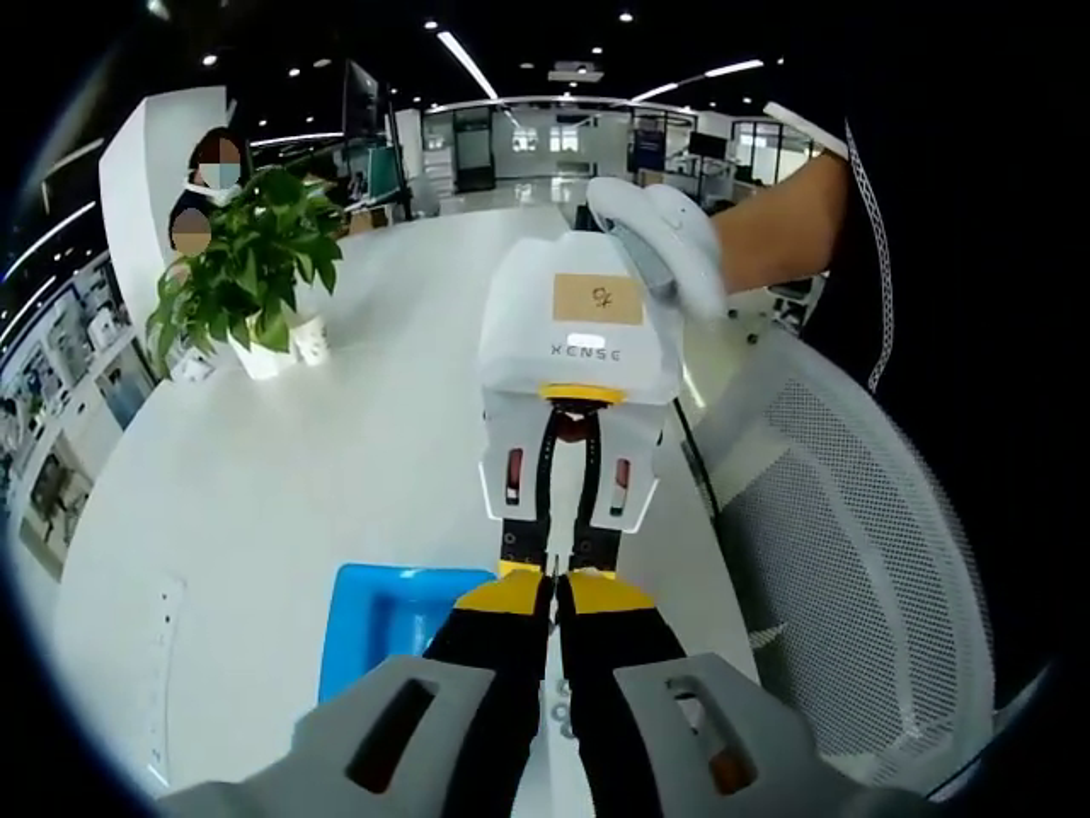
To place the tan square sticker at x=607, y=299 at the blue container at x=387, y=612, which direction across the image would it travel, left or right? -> left
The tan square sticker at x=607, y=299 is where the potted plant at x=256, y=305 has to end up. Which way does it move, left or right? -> right
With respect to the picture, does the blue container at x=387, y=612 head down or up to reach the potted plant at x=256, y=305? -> up
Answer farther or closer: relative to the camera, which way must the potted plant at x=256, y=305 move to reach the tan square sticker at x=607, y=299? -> closer
